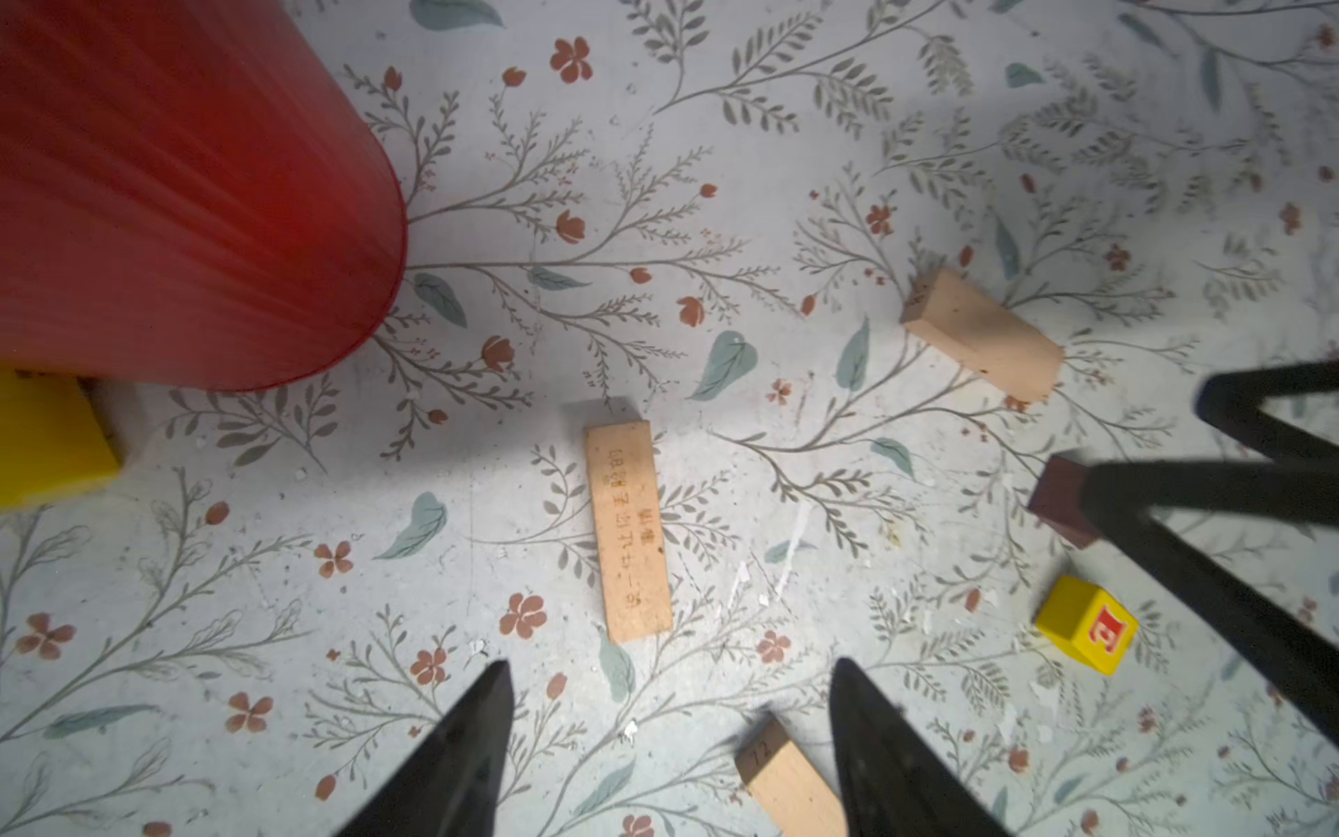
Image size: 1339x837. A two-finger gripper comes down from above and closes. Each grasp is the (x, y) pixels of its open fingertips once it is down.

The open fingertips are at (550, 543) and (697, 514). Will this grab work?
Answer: Yes

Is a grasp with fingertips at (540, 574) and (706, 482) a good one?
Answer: Yes

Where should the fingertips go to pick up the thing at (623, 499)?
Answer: [[565, 536], [683, 515]]

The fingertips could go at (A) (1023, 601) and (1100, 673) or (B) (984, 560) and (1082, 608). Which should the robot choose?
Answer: A

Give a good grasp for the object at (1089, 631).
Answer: [[1029, 678], [1108, 559]]

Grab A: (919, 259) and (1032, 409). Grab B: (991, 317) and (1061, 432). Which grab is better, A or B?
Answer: A

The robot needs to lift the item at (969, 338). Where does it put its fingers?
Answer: [[957, 388], [994, 291]]

